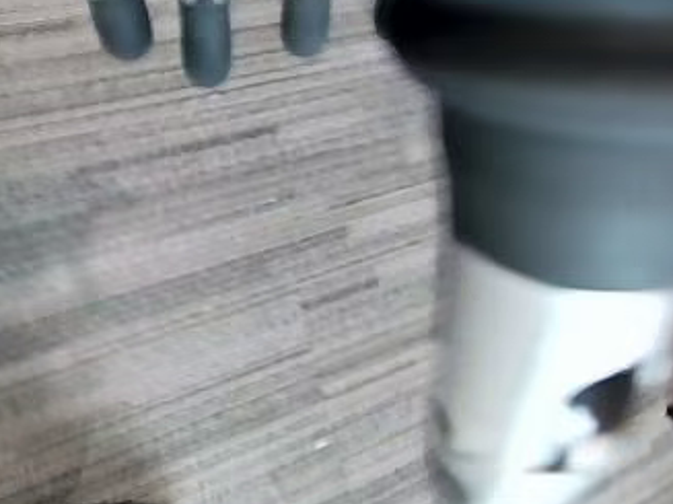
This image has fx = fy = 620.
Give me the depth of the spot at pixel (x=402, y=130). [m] ~0.700 metres
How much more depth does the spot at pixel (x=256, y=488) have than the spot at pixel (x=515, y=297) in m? ~0.548 metres
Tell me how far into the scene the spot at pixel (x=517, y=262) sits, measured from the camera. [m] ~0.070 metres
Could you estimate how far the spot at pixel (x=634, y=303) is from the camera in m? ~0.068 metres
